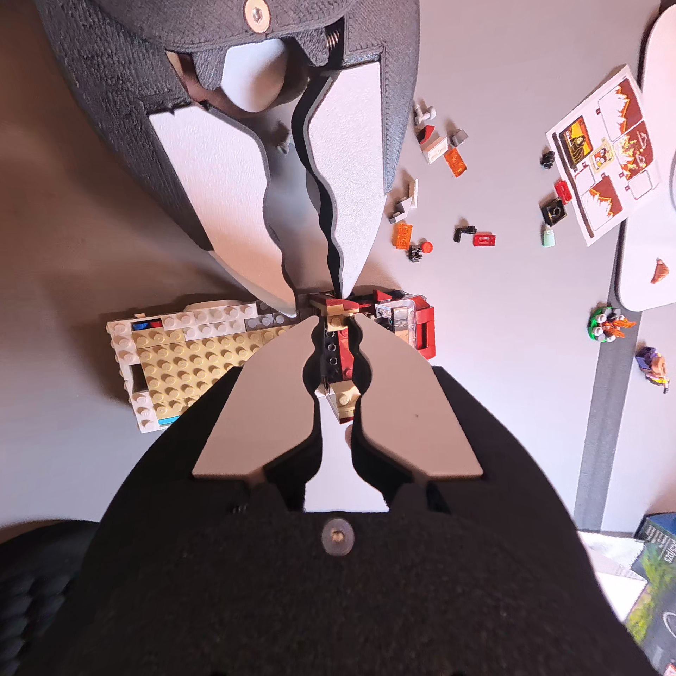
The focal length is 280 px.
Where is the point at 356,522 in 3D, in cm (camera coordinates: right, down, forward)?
(0.3, 3.4, 5.2)

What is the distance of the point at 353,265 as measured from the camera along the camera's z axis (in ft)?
0.43

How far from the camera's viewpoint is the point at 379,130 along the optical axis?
9.8cm

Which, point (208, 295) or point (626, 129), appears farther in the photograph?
point (626, 129)

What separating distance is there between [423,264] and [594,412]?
24.7cm

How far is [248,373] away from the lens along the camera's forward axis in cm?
9.2

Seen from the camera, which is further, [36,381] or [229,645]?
[36,381]

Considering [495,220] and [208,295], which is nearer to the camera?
[208,295]

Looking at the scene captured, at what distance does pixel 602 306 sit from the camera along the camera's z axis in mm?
256

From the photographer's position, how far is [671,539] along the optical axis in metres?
0.33

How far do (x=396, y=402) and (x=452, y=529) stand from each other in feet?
0.12

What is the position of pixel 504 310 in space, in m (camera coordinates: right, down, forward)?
(0.135, -0.022, 0.230)

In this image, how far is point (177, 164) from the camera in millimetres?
84

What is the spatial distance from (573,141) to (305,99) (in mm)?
233

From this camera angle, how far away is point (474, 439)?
7.1cm

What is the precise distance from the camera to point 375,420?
0.249 feet

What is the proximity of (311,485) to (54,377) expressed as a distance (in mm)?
178

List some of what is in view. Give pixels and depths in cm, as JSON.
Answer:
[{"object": "dark red cab", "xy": [420, 325], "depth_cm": 17.3}, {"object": "sticker sheet", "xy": [607, 154], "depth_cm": 22.1}, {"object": "tan studded bed", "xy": [190, 362], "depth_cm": 15.9}]
